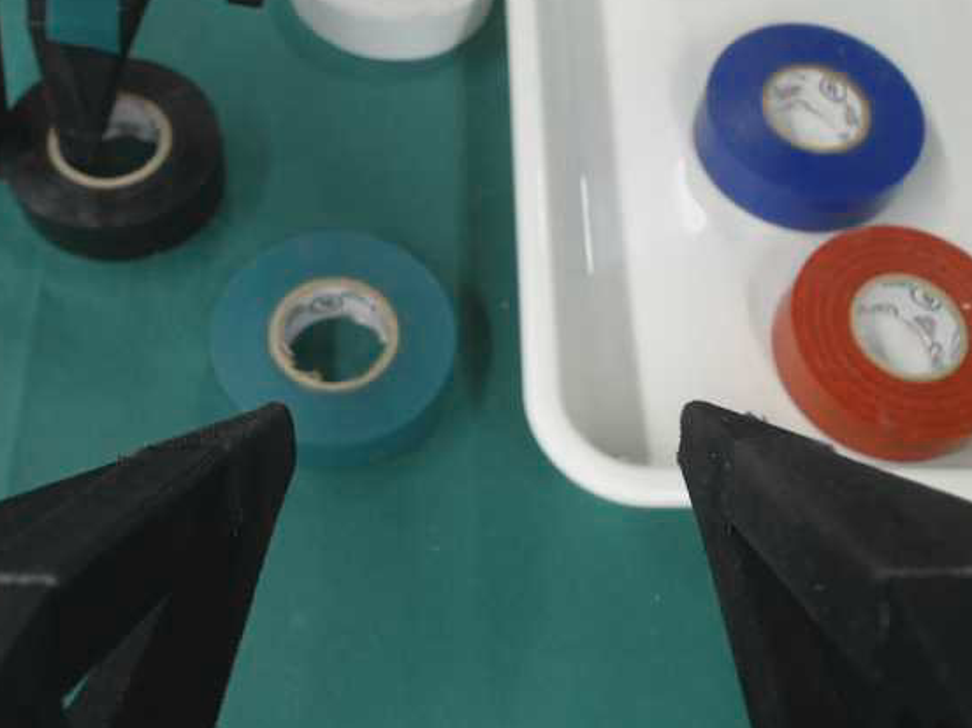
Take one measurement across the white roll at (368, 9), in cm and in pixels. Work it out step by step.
Physical size: about 6.8 cm
Edge pixels: (296, 9), (489, 9)
Apparent size = 489 - 296 = 193 px
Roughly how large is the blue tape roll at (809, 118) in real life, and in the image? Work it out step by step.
Physical size: about 7.2 cm
Edge pixels: (709, 79), (904, 176)
Apparent size = sqrt((904 - 709)^2 + (176 - 79)^2) = 218 px
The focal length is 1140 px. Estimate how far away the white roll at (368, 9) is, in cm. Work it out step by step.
Distance = focal length * physical size / apparent size = 1140 * 6.8 / 193 = 40.2 cm
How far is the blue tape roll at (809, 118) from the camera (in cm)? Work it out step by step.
Distance = focal length * physical size / apparent size = 1140 * 7.2 / 218 = 37.7 cm
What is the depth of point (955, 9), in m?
0.437
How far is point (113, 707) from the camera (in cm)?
12.0
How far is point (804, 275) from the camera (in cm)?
35.2
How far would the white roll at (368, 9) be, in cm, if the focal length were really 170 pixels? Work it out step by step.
Distance = focal length * physical size / apparent size = 170 * 6.8 / 193 = 6.0 cm
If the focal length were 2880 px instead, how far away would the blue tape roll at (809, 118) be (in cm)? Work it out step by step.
Distance = focal length * physical size / apparent size = 2880 * 7.2 / 218 = 95.1 cm
